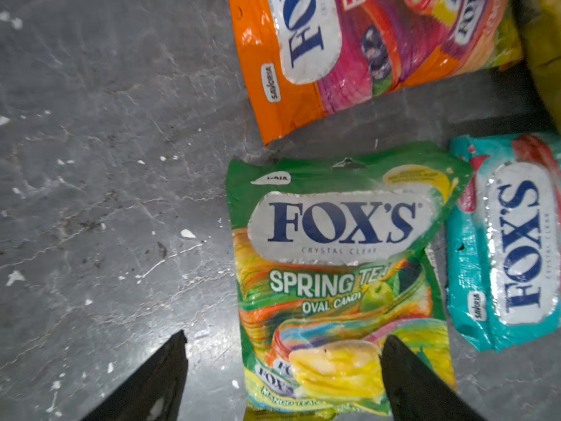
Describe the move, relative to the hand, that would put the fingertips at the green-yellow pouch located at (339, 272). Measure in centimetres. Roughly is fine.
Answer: right 3 / up 1 / forward 3
